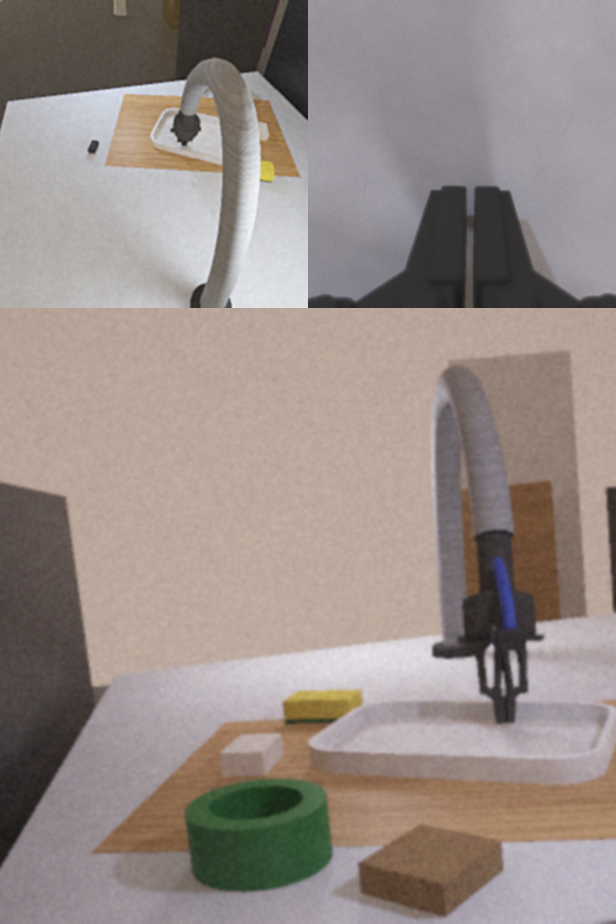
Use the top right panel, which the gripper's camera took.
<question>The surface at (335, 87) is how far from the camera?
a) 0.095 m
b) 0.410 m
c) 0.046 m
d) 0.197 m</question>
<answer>a</answer>
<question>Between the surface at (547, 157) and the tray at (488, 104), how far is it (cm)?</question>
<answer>2.2 cm.</answer>
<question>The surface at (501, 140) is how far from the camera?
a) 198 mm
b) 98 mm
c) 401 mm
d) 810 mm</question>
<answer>b</answer>
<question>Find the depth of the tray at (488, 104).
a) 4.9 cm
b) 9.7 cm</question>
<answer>b</answer>
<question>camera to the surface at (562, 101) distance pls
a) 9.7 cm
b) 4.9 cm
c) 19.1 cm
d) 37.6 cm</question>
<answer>a</answer>
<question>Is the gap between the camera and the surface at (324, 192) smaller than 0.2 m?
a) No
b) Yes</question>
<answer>b</answer>
